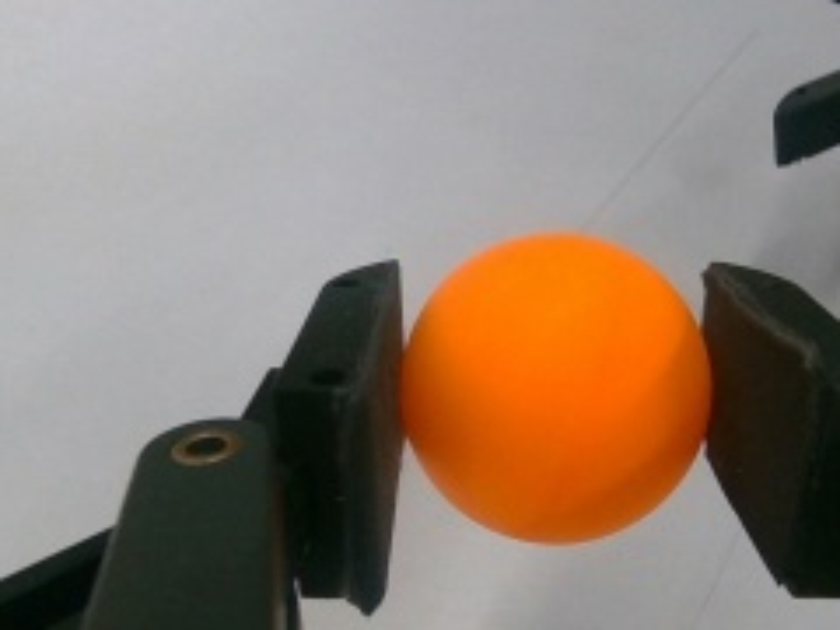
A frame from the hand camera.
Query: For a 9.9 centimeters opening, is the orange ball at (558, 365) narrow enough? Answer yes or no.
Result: yes
